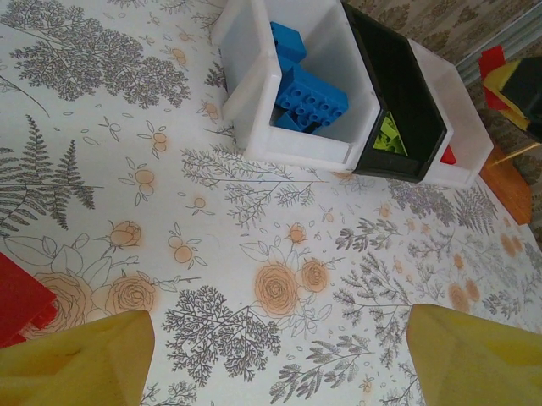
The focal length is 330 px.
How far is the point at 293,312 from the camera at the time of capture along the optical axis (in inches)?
10.08

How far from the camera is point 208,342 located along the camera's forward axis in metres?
0.212

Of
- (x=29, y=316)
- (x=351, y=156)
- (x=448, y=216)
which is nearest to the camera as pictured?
(x=29, y=316)

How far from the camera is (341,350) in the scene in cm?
26.8

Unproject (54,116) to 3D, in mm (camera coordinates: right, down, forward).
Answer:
(-144, -57, 214)

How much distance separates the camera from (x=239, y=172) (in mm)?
281

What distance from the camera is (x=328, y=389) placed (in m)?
0.246

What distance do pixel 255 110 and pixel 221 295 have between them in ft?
0.451

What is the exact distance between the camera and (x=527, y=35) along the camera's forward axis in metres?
0.654

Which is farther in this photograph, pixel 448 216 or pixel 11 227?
pixel 448 216

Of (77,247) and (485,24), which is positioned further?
(485,24)

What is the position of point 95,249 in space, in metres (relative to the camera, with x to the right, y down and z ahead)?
(-0.107, 0.027, 0.197)

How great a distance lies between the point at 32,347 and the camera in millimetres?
71

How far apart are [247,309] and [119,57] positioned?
0.219 m

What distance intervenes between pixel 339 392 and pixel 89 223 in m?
0.216

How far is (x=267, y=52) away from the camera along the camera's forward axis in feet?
0.783

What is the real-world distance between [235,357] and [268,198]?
0.129 meters

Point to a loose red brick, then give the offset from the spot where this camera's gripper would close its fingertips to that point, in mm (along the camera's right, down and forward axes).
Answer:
(17,299), offset (-114, 8, 49)
